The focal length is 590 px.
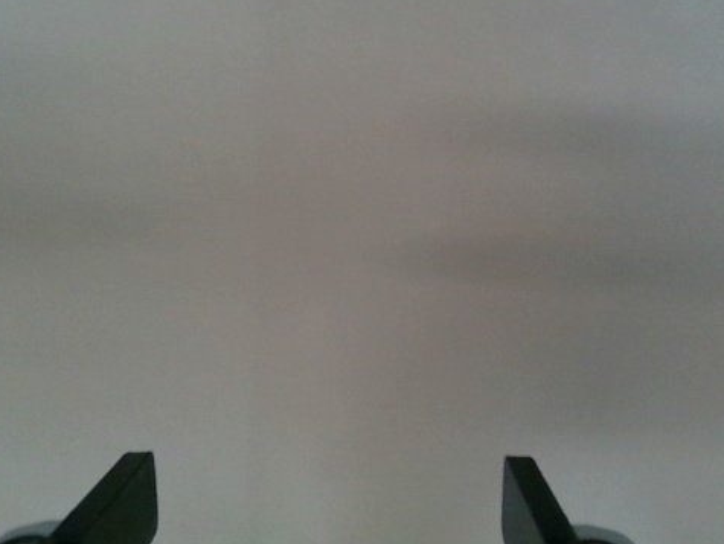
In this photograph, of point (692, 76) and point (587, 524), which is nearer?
point (692, 76)

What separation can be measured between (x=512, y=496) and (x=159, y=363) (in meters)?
0.444

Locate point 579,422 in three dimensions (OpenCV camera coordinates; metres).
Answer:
(0.208, 0.144, 0.561)

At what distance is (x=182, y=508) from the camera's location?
601 millimetres

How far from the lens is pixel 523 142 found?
443 millimetres

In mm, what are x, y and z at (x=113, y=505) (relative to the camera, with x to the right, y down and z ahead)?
(-53, 49, 127)

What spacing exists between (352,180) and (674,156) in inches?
9.88

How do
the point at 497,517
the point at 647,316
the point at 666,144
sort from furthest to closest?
the point at 497,517
the point at 647,316
the point at 666,144

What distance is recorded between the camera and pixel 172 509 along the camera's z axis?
1.975ft

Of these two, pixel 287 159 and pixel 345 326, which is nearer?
pixel 287 159

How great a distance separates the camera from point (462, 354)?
0.525m

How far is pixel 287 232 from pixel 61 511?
38.7 centimetres

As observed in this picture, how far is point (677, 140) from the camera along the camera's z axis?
44.3 cm

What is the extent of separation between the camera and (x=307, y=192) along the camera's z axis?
458 mm

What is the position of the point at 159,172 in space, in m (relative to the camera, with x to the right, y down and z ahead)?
(-0.155, -0.076, 0.451)

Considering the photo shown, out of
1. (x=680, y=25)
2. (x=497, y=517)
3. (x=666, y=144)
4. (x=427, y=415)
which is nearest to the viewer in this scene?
(x=680, y=25)

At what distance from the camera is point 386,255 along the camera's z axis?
18.95 inches

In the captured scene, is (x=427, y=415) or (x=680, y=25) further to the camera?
(x=427, y=415)

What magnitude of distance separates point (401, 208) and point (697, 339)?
29.7 cm

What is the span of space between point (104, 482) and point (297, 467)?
46.7 centimetres

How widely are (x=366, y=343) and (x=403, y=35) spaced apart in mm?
255

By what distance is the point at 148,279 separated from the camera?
490mm

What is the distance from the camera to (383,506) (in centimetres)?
60.4
